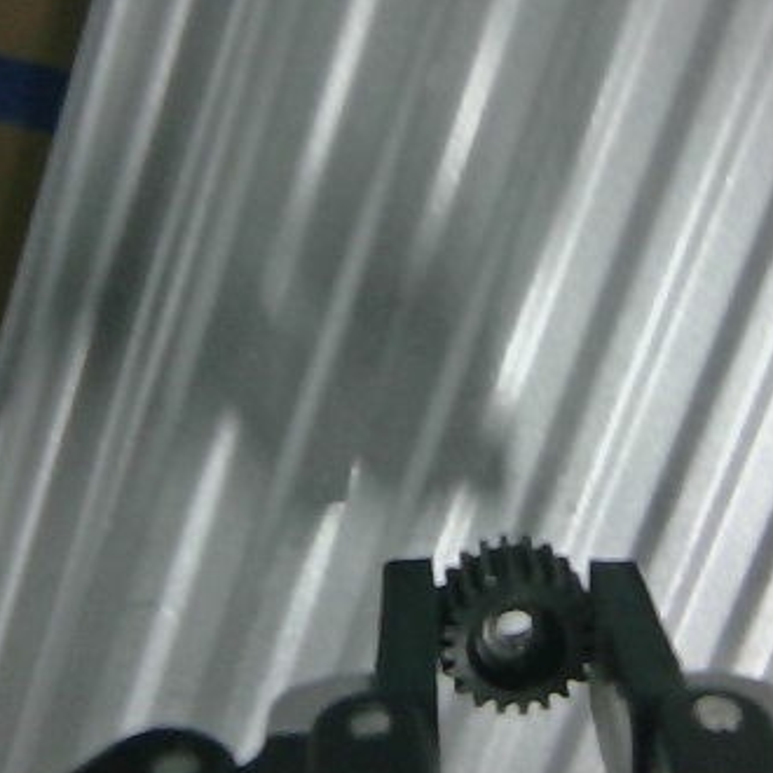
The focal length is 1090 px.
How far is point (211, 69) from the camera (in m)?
0.161
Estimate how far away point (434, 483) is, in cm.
17.5
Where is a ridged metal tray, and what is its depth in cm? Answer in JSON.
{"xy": [617, 137], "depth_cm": 16.6}
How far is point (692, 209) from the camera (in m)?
0.169
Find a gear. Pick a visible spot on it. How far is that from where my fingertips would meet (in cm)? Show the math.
Where the fingertips would meet: at (511, 631), depth: about 16.0 cm
Gear: at (516, 612), depth: about 14.8 cm
Forward = object depth - fingertip depth = 14.8 - 16.0 = -1.2 cm
Right of the fingertips: about 0.0 cm
Down from the fingertips: about -0.7 cm
Distance = sqrt(forward^2 + right^2 + down^2) = sqrt((-1.2)^2 + 0.0^2 + (-0.7)^2) = 1.4 cm
